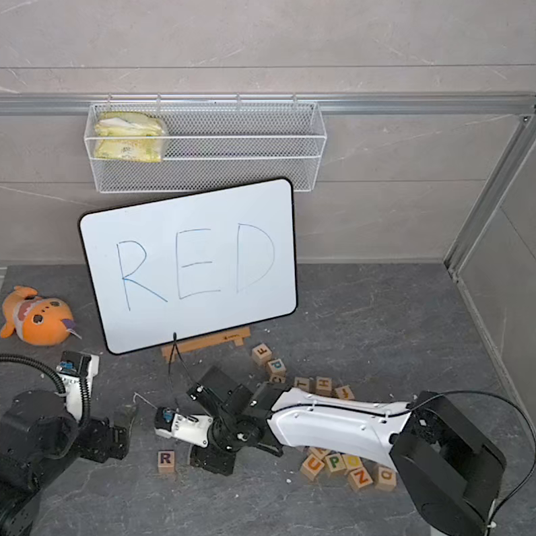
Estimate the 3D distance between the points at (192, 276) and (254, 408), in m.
0.374
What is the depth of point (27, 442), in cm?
52.0
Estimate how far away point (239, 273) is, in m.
0.999
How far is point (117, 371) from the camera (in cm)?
104.1
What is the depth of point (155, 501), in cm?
86.7
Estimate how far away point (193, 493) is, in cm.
87.4
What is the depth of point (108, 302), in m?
0.952
